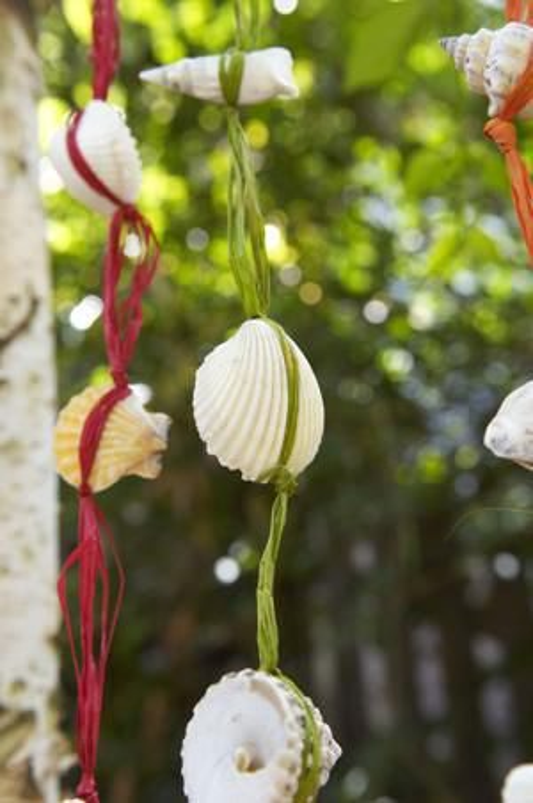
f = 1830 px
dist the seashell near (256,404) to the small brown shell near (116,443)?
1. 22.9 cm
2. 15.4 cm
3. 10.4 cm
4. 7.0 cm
4
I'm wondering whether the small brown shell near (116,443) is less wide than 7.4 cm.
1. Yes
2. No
1
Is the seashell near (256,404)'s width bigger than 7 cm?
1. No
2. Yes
1
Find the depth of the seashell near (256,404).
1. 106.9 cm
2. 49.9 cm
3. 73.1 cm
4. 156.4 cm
2
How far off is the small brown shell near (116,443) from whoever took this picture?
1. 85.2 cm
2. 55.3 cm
2
